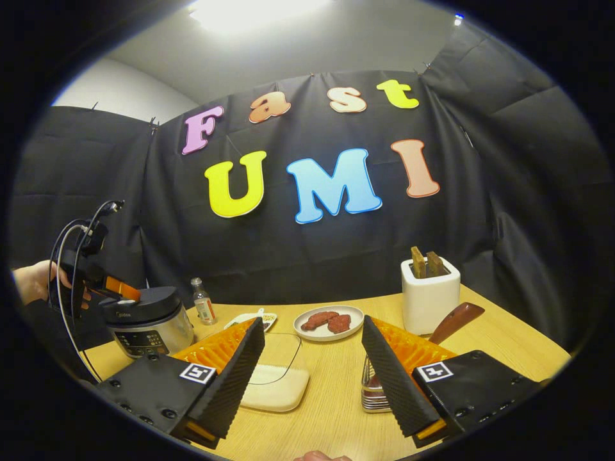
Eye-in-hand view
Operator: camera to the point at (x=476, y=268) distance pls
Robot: That's 0.662 meters.
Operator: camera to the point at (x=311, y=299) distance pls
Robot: That's 0.827 meters.
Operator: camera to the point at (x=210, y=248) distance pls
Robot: That's 0.887 meters.
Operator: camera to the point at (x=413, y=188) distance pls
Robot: That's 0.779 meters.
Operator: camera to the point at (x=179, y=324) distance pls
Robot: That's 0.402 meters.
